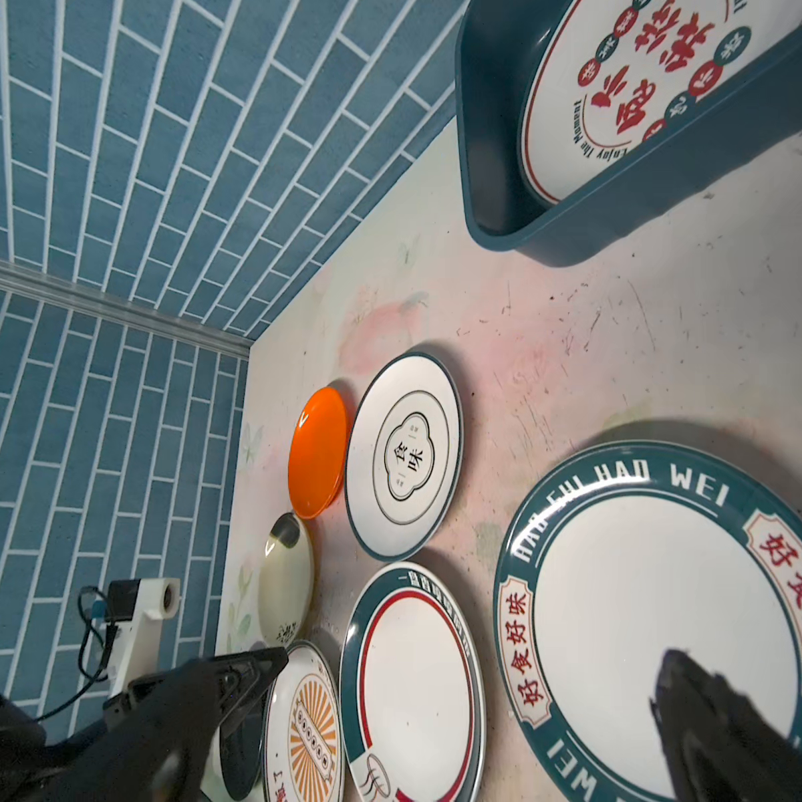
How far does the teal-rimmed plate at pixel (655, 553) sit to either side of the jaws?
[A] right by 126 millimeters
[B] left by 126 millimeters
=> [A]
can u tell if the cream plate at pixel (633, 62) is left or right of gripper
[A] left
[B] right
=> [B]
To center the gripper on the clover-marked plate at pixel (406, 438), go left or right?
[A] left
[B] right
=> [A]
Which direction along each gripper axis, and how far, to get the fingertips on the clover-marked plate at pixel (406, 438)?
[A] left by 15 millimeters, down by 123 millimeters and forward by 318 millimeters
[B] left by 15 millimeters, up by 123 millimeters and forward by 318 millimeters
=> [A]
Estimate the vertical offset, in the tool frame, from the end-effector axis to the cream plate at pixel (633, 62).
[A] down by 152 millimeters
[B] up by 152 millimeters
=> [B]
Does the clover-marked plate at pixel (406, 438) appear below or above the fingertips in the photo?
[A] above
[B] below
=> [A]
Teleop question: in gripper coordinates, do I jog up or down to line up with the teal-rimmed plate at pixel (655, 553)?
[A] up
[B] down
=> [B]
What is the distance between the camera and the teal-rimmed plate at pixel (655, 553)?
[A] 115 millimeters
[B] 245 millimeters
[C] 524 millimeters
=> [B]
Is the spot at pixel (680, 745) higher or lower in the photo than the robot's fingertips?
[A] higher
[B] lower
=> [B]
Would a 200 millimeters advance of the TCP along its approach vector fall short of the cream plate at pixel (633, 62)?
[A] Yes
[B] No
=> [A]
